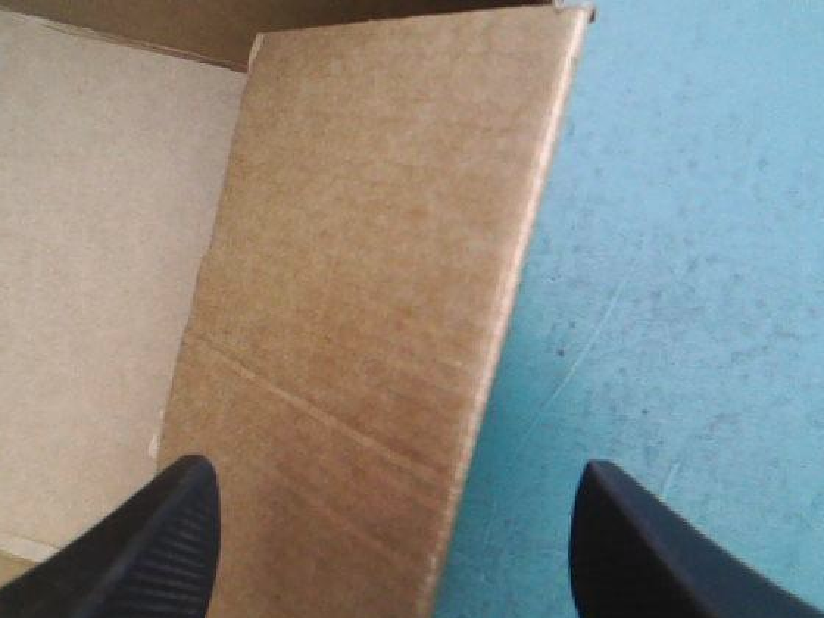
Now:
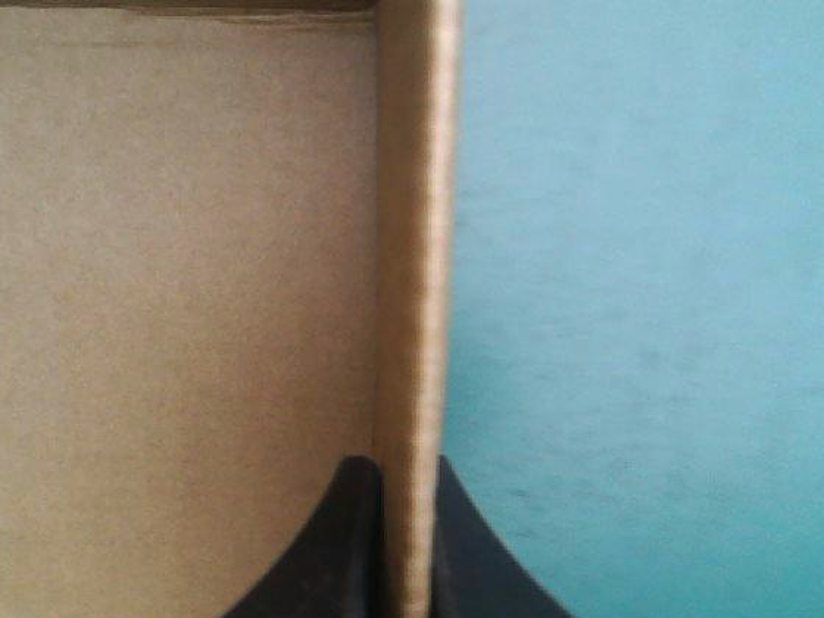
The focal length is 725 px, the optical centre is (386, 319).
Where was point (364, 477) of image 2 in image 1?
on the gripper
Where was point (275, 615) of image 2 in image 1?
on the gripper
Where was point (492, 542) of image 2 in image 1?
on the gripper
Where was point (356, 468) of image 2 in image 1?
on the gripper
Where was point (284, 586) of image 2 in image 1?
on the gripper
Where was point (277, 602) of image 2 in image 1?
on the gripper
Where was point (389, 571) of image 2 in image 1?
on the gripper
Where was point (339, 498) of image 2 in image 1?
on the gripper
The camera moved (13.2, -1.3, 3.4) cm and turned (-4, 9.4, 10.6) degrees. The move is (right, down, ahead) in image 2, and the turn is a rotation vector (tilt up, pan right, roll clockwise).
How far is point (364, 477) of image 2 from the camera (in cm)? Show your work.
In image 1: it moves with the camera, so can't triangulate
Depth ≈ 10.9 cm
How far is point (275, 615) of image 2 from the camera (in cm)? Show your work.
In image 1: it moves with the camera, so can't triangulate
Depth ≈ 7.5 cm
